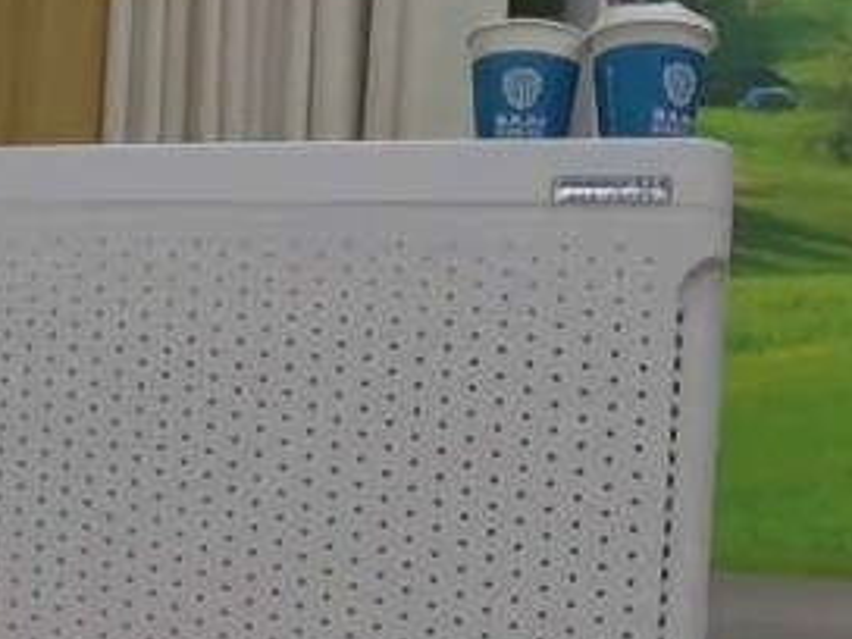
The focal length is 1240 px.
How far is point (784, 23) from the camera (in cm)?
116.5
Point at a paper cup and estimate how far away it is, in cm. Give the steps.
Pixel: (524, 57)
Edge pixels: (474, 78), (577, 78)
Apparent span = 577 - 474 = 103 px
Physical span ≈ 7.3 cm
Depth = focal length · physical span / apparent span = 1240 · 7.3 / 103 = 87.9 cm
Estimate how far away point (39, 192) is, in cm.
83.6
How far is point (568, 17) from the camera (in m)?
1.215
